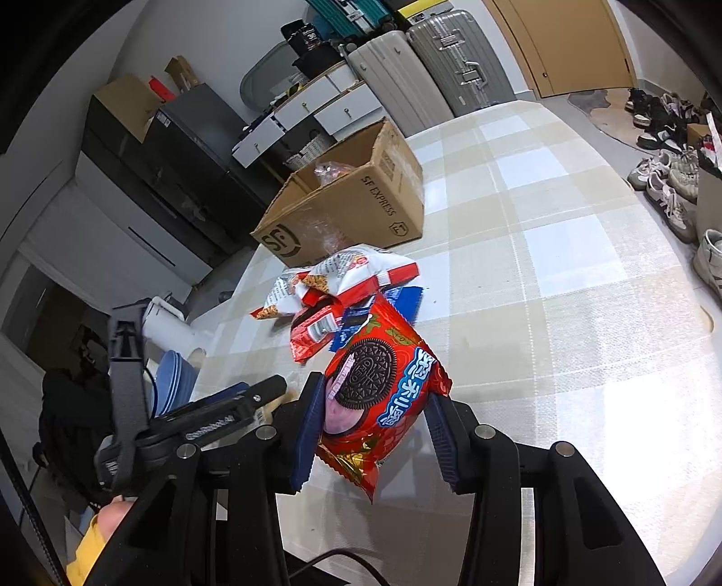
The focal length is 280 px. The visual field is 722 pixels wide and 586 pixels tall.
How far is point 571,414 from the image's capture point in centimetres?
12.6

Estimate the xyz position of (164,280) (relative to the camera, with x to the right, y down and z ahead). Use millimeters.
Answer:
(-2576, -411, 2713)

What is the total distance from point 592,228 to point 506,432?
184 millimetres

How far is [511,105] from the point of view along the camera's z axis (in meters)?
0.373

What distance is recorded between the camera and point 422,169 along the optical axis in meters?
0.378

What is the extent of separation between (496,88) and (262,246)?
1.438 m

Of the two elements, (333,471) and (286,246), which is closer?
(333,471)

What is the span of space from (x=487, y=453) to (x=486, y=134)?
455mm

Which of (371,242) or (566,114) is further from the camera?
(566,114)

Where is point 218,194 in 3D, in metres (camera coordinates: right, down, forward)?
(-1.289, -0.999, 1.907)

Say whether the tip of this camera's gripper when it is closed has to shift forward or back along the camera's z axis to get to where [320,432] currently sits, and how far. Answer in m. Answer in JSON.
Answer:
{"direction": "back", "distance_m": 0.031}

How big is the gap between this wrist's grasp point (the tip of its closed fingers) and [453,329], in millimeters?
102

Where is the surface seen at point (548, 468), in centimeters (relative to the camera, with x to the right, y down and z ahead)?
(5.1, 4.5, 6.1)

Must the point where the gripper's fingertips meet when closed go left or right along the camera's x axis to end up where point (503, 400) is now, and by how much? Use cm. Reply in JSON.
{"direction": "right", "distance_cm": 8.1}

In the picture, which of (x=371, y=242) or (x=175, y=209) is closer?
(x=371, y=242)

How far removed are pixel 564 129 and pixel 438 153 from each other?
0.210m

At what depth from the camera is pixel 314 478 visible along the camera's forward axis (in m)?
0.200

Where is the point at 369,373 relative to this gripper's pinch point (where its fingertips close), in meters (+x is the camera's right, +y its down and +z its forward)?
(-0.003, -0.012, -0.017)

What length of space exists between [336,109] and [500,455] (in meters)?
1.770

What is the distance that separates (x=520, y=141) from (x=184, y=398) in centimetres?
80.6

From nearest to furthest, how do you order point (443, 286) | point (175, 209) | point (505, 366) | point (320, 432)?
point (320, 432), point (505, 366), point (443, 286), point (175, 209)

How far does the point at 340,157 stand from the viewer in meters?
0.380

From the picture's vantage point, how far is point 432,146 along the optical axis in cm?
41.6

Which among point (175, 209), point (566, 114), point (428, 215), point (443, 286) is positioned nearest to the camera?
point (443, 286)

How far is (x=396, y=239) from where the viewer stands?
294 mm

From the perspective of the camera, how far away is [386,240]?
0.298m

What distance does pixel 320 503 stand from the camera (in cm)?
18.3
